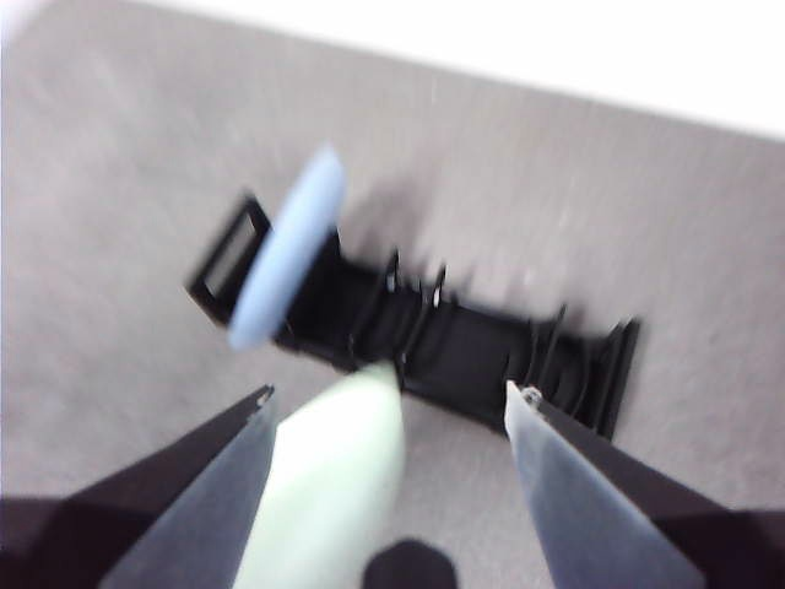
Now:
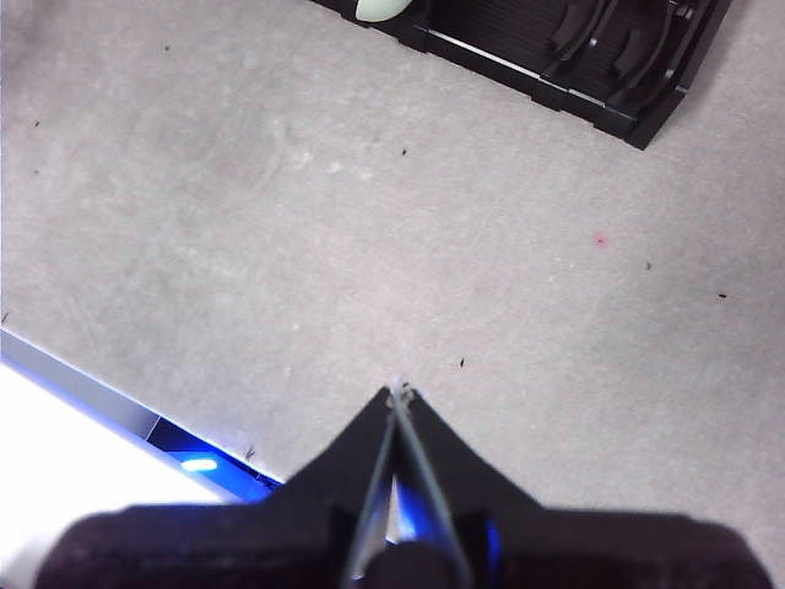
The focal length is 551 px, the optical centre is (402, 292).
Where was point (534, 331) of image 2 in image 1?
out of view
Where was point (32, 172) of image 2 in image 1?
hidden
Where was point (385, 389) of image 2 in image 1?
on the gripper
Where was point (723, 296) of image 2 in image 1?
out of view
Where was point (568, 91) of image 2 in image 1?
hidden
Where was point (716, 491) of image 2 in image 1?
out of view
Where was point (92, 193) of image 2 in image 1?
hidden
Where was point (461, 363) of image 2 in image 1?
out of view
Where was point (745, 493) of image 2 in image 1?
out of view
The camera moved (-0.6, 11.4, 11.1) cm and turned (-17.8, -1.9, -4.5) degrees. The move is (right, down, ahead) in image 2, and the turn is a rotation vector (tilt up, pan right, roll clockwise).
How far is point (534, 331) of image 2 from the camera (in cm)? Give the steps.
Match in image 1: out of view, so can't triangulate
Depth ≈ 39.2 cm
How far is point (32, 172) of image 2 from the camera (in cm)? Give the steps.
Match in image 1: hidden, so can't triangulate
Depth ≈ 44.0 cm
